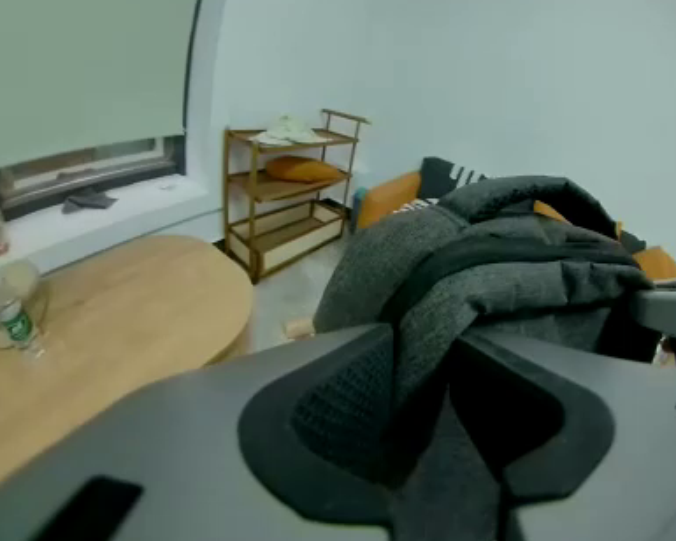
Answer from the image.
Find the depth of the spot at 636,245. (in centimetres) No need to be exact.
Close to 103 centimetres.
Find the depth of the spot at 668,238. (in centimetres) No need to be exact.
Close to 94 centimetres.
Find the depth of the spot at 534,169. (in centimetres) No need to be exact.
Close to 135 centimetres.
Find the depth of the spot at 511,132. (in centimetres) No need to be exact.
Close to 133 centimetres.
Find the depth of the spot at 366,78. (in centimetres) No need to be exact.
Close to 175 centimetres.
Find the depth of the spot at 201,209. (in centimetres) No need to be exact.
Close to 149 centimetres.
